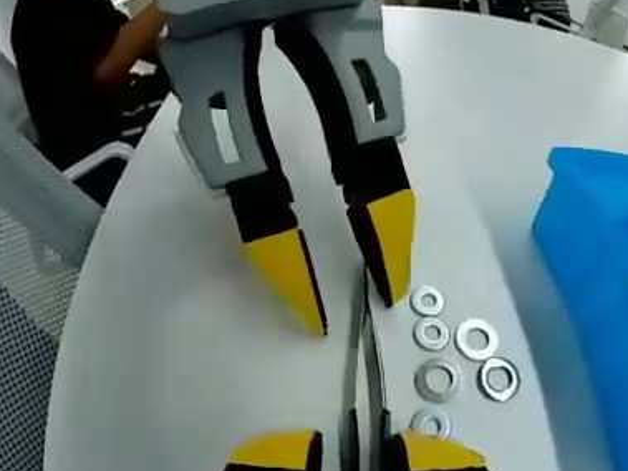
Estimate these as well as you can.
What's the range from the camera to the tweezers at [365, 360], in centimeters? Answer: 13.4
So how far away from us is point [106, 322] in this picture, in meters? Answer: 0.158
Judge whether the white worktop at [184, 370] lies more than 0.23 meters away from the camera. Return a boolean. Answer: False
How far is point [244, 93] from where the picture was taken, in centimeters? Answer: 11.6
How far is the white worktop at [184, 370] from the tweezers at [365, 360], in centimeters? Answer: 7.9
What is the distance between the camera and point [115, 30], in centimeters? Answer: 47.4
